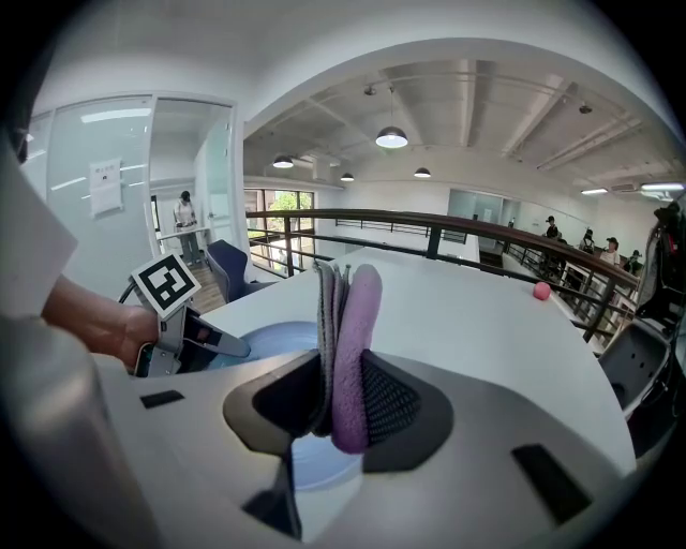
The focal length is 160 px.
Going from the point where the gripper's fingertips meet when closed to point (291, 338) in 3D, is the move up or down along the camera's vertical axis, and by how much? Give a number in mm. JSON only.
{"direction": "down", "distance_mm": 69}

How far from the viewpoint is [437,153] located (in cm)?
448.1

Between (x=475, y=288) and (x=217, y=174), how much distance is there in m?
2.80

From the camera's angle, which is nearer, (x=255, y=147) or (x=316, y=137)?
(x=255, y=147)

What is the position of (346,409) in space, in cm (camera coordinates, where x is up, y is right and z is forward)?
(-8.8, 0.2, 8.6)

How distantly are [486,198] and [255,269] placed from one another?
23.783 ft

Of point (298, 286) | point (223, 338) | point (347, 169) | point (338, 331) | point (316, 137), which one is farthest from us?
point (347, 169)

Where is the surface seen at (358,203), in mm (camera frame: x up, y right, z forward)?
(3019, 629, 6690)

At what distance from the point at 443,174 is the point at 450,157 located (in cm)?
67.4

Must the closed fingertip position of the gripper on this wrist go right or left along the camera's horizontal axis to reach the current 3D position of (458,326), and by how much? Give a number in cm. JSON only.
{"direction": "right", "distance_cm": 28.6}

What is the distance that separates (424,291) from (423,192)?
6.40 meters

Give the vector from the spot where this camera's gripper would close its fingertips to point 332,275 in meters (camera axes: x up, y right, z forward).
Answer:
(0.051, -0.001, 0.010)

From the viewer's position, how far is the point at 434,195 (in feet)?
17.23

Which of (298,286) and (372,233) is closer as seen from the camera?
(298,286)

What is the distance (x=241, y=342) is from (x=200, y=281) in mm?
3046

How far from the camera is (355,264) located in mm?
715

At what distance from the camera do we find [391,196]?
237.14 inches

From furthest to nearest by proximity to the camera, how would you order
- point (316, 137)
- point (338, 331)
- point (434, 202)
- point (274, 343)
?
point (434, 202) → point (316, 137) → point (274, 343) → point (338, 331)

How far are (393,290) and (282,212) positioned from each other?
58.76 inches

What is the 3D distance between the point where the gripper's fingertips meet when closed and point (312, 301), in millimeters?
336

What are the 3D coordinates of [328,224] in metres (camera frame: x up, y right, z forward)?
(2.091, -0.673, 6.851)

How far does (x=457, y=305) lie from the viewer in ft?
1.39

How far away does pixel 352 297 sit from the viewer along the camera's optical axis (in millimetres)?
110

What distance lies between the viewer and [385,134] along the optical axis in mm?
2032

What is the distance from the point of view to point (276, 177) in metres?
4.63

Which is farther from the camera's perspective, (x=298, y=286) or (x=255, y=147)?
(x=255, y=147)

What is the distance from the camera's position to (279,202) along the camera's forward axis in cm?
560.0
